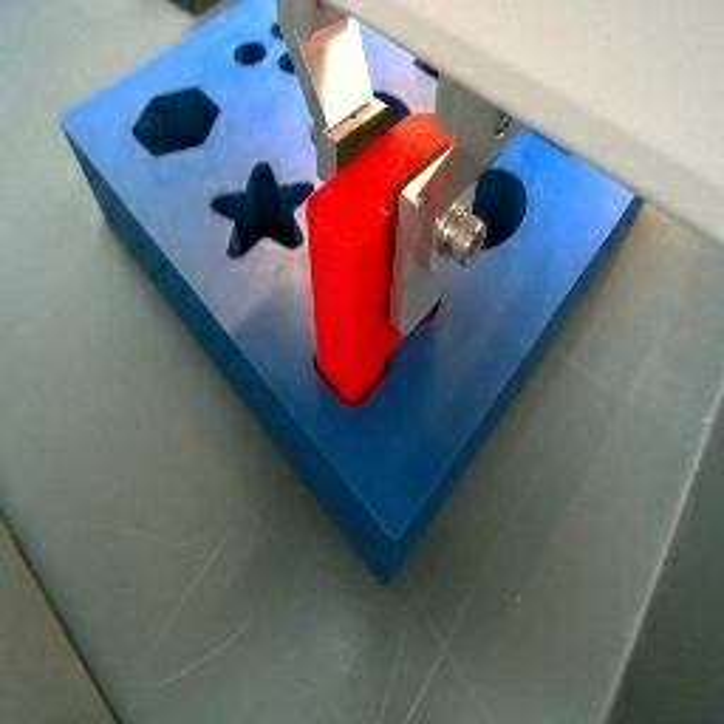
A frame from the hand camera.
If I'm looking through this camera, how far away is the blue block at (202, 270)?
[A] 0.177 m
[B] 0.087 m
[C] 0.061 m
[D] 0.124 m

A

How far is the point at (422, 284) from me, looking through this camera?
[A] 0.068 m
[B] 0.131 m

B

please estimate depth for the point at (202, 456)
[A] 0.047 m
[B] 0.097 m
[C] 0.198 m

C

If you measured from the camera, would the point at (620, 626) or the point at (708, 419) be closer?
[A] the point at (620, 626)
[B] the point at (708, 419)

A

